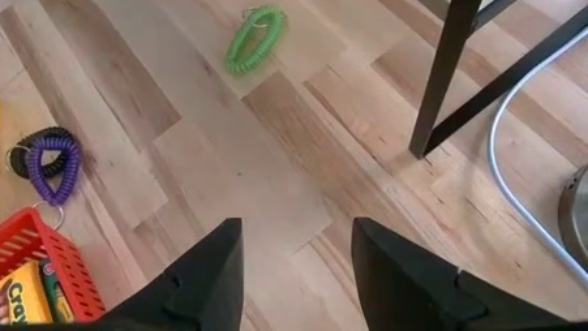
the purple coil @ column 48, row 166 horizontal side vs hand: left
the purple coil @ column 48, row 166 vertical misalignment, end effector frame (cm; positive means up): -7
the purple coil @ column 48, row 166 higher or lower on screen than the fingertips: higher
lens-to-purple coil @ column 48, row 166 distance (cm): 33
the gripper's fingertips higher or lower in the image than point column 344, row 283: higher
